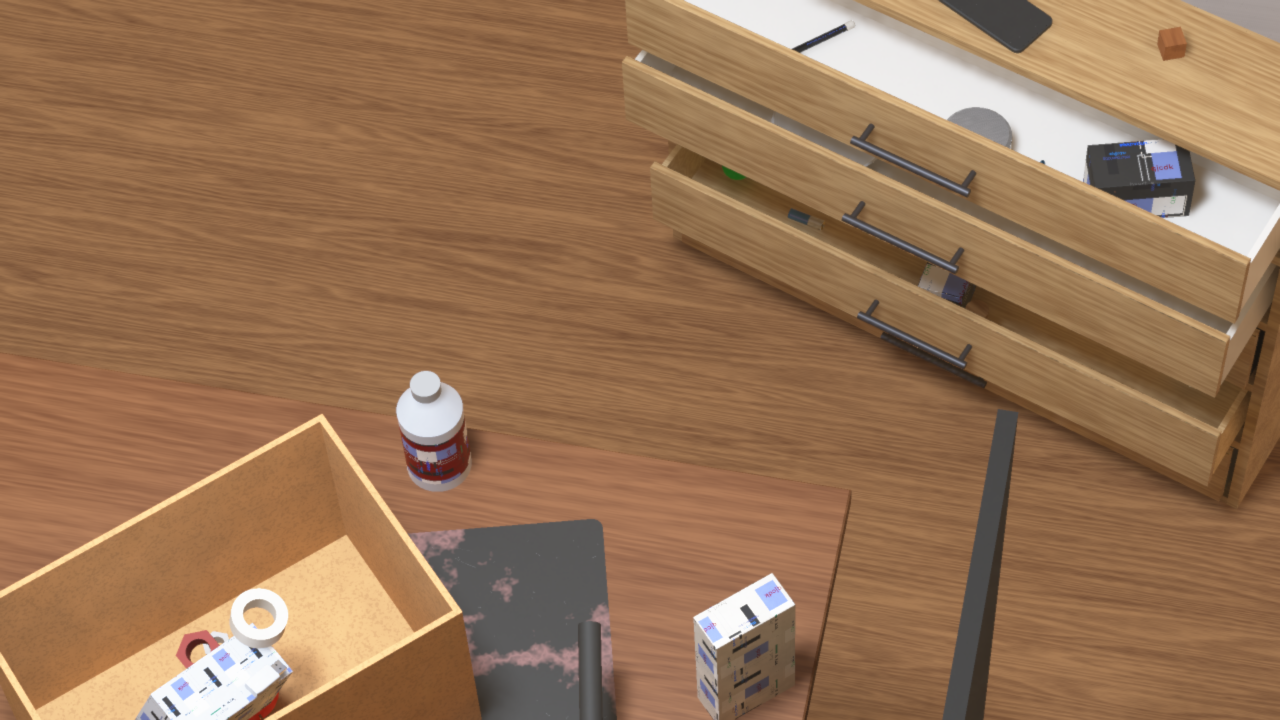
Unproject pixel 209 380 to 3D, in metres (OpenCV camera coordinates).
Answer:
(-0.597, 0.028, 4.407)

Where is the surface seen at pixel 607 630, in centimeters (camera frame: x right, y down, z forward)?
(-3.2, 26.8, 315.2)

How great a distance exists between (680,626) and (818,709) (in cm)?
97.8

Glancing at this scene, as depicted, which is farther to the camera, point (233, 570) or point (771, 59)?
point (771, 59)

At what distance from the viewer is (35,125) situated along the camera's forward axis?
4.663 metres

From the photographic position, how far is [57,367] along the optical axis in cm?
334.9

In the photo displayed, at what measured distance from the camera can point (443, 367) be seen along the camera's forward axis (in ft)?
14.446

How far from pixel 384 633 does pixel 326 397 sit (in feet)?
4.132

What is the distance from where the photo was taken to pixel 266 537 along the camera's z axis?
10.291ft

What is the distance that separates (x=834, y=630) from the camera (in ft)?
13.632

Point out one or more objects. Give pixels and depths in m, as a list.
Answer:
- USB stick (265, 678): 2.966 m

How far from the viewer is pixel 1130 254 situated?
371.9cm

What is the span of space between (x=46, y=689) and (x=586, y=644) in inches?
21.34

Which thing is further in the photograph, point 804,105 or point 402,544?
point 804,105

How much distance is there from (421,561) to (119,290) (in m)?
1.660

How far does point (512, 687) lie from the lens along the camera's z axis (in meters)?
3.122

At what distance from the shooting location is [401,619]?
10.383ft

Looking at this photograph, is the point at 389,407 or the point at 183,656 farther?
the point at 389,407
